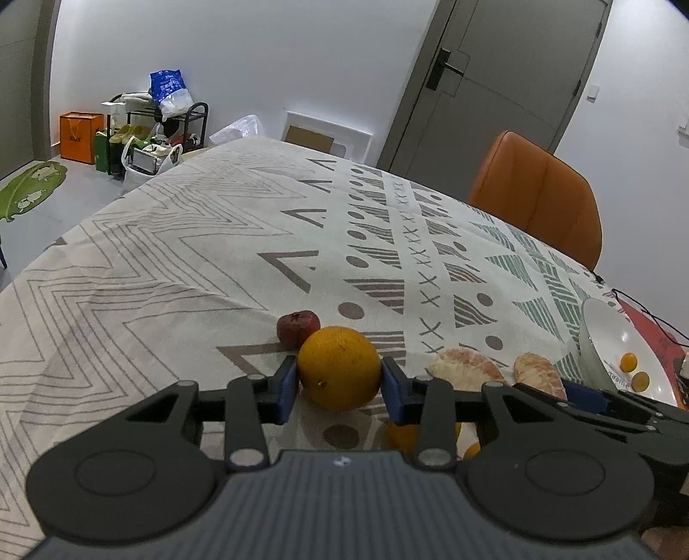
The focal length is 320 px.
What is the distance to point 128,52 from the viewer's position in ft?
4.02

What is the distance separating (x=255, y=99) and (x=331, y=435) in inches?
68.82

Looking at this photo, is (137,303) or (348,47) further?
(348,47)

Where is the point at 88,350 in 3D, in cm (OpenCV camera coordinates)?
(-14.0, 3.4, 13.3)

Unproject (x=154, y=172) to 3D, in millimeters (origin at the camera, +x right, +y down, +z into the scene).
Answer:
(-906, -556, 1289)

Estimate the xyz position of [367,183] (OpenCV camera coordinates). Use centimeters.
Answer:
(3.5, -14.0, 41.6)

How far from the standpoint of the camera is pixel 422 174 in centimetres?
161.0

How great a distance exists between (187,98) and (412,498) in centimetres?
190.3

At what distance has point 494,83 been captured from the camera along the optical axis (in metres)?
1.24

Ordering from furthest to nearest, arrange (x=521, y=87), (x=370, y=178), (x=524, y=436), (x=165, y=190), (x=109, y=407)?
1. (x=521, y=87)
2. (x=370, y=178)
3. (x=165, y=190)
4. (x=109, y=407)
5. (x=524, y=436)

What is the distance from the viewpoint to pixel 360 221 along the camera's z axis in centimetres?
32.5

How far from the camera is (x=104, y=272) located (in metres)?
0.17

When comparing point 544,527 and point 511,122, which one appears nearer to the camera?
point 544,527

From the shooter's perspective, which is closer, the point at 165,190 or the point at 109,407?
the point at 109,407

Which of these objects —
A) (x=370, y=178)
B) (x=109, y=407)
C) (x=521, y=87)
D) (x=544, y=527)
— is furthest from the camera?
(x=521, y=87)

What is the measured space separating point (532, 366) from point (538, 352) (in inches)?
1.61

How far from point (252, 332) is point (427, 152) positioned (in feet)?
5.31

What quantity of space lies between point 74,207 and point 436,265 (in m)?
1.85

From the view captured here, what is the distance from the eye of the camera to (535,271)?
375mm

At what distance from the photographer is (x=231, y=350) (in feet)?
0.56

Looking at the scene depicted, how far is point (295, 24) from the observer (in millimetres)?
1183

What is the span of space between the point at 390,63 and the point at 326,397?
5.369 ft

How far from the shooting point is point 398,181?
1.520 ft
